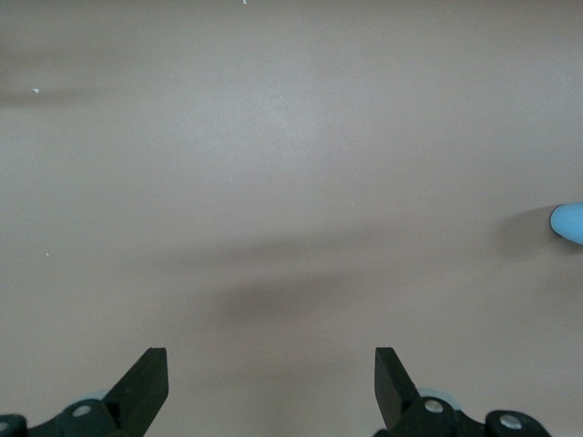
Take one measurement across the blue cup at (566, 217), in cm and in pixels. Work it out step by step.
Real size ~ 5.8 cm
Edge pixels: (566, 204), (566, 238)
Apparent size = 238 - 204 = 34 px
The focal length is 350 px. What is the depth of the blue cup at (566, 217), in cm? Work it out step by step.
Depth = focal length * real size / apparent size = 350 * 5.8 / 34 = 59.7 cm
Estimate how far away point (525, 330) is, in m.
0.64
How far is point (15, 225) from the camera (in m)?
0.54
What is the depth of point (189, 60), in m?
0.52
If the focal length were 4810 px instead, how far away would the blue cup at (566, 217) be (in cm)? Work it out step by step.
Depth = focal length * real size / apparent size = 4810 * 5.8 / 34 = 820.5 cm
